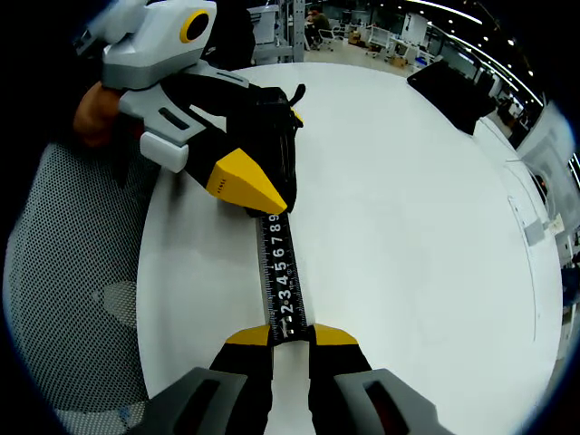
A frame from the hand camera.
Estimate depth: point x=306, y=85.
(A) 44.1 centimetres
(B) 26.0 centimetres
B
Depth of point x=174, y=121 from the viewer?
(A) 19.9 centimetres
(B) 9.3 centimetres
B
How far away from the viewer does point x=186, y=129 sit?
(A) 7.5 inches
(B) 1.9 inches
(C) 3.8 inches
C
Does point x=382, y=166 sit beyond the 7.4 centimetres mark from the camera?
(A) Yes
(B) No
A
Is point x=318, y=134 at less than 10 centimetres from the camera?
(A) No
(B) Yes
A
